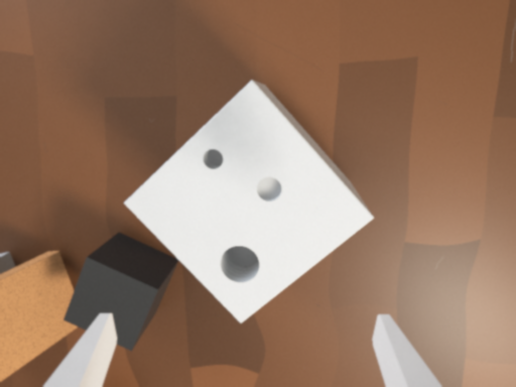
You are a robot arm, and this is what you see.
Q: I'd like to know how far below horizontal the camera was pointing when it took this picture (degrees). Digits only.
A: 76
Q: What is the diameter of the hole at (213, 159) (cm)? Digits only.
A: 0.8
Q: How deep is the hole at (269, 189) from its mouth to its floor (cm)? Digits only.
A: 0.4
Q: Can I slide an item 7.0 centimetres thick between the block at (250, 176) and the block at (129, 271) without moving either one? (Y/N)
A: N
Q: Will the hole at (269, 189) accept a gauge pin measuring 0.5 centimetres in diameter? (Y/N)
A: Y
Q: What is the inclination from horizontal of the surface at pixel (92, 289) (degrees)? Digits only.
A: 0
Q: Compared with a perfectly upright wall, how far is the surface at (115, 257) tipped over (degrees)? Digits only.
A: 0
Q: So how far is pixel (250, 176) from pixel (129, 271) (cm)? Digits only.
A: 9.8
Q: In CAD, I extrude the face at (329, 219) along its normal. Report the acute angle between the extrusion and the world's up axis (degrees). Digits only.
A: 0
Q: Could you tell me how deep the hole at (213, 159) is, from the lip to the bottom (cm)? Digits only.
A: 0.9
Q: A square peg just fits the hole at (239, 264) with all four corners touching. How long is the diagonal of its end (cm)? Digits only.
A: 1.7
